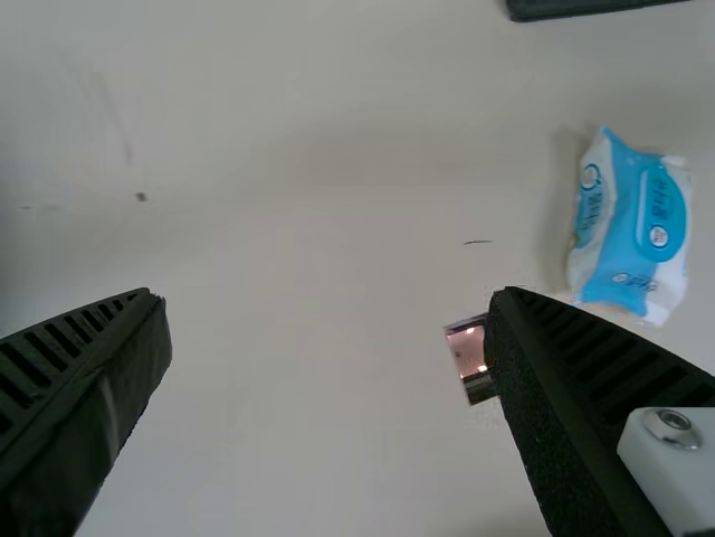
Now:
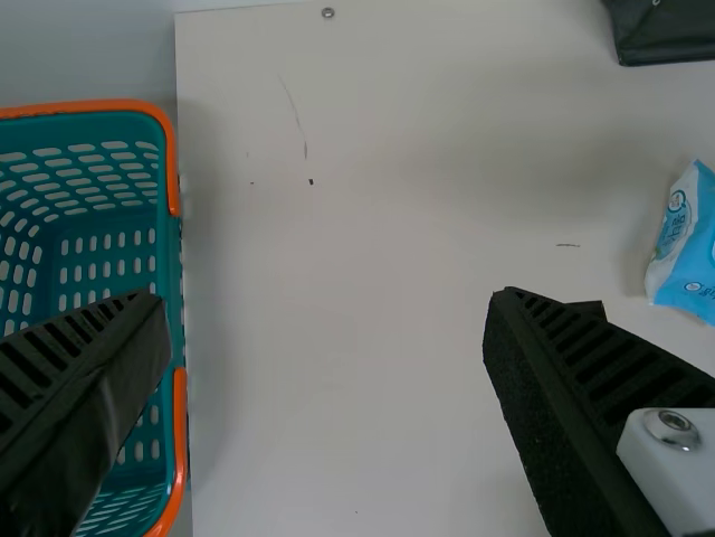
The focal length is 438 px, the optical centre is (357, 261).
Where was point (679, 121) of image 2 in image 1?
[579, 84]
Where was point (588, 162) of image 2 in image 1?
[489, 139]
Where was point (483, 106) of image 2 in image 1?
[360, 79]
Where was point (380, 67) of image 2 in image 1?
[222, 35]
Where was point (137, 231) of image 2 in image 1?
out of view
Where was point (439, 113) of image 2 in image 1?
[306, 91]
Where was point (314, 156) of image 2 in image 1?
[141, 161]
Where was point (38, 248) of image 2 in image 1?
out of view
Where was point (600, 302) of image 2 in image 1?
hidden
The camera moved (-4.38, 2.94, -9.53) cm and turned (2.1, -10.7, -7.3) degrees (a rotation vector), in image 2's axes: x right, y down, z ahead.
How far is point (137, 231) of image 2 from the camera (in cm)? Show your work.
In image 1: out of view, so can't triangulate
Depth ≈ 56.0 cm
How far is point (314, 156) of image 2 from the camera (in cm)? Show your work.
In image 1: (141, 161)
Lens distortion: small
With the camera's turn undone = (141, 161) rotated by (-2.1, 10.7, 7.3) degrees = (248, 164)
Disparity in x = 248 - 314 = -66 px
Pixels from centre = 248 - 357 = -109 px
Depth = (focal length * move right - pixels from centre * move ahead) / disparity = (438 * (-4.38) - (-109) * (-9.53)) / (-66) = (-1918.44 - 1038.77) / (-66) = -2957.21 / (-66) = 44.8 cm
